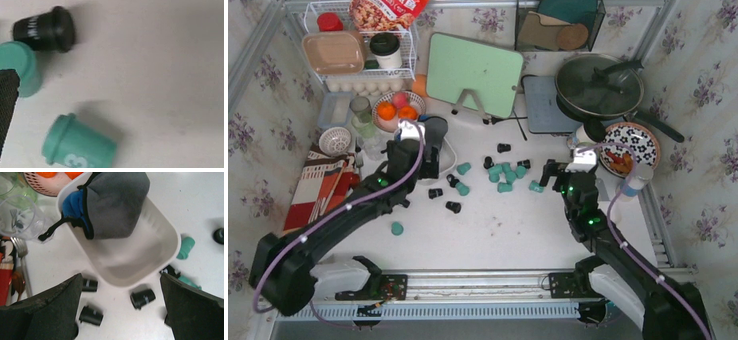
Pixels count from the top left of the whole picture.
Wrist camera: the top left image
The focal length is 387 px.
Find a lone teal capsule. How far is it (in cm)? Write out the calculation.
Position in the image: (76, 146)
Endpoints: (47, 133), (113, 161)
Size in the image = √((113 − 47)² + (161 − 133)²) = 72 px
Actual size ≈ 4.6 cm
Depth = focal length × actual size / size in the image = 387 × 4.6 / 72 = 24.7 cm
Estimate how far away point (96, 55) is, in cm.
30.4
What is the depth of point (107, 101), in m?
0.29
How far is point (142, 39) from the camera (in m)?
0.31
